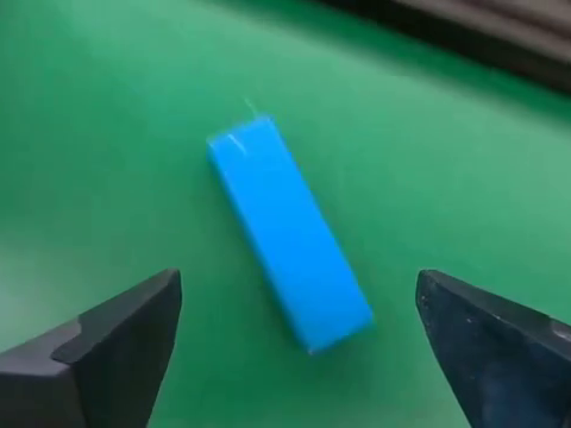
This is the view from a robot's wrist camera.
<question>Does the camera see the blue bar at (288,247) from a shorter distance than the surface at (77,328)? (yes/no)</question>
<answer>no</answer>
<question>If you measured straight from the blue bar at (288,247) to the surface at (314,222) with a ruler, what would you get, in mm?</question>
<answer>11 mm</answer>
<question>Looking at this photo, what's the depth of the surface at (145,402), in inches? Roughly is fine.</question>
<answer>3 in</answer>
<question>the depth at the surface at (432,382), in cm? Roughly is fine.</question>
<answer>13 cm</answer>
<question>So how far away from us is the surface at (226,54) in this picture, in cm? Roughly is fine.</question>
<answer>14 cm</answer>
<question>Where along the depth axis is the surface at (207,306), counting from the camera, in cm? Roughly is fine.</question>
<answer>12 cm</answer>
